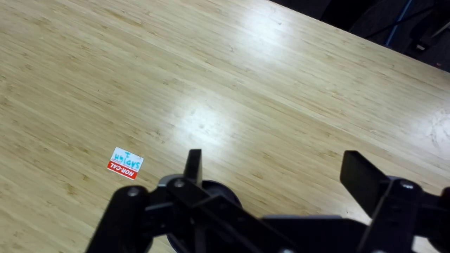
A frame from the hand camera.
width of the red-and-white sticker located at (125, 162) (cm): 5.0
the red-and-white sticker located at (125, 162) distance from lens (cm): 41.2
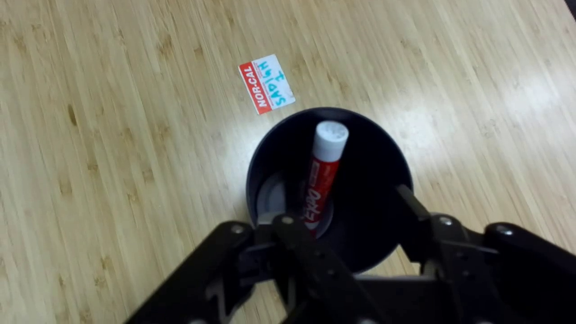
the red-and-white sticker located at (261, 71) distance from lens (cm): 30.3
